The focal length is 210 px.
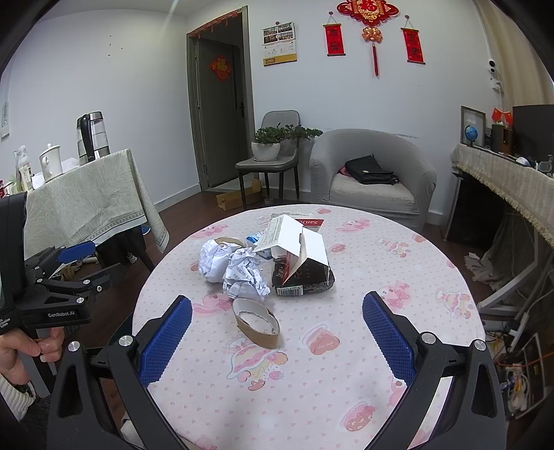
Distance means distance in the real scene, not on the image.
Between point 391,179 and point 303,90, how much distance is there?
1001 mm

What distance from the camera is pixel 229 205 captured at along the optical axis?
6.086 feet

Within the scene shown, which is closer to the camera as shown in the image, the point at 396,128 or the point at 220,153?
the point at 396,128

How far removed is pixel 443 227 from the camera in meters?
1.261

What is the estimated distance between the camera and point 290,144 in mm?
1576

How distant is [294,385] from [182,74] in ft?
8.857

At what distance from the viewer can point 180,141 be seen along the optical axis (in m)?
2.045

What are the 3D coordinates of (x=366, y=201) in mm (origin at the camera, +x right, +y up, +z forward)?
(463, 164, 1013)

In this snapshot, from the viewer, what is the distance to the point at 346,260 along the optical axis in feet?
0.994

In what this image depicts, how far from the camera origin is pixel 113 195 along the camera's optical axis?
1.888 ft

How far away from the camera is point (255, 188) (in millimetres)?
1923

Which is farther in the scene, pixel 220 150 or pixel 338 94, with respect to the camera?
pixel 220 150

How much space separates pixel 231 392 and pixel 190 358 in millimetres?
57

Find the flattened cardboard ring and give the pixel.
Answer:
(258, 324)

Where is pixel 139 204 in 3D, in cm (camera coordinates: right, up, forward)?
(-49.7, 10.6, 65.1)

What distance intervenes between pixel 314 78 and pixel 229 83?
59.48 inches

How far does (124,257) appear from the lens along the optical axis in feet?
3.867

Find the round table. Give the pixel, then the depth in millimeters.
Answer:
[346, 398], 131 millimeters

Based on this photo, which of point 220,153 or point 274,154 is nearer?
point 274,154
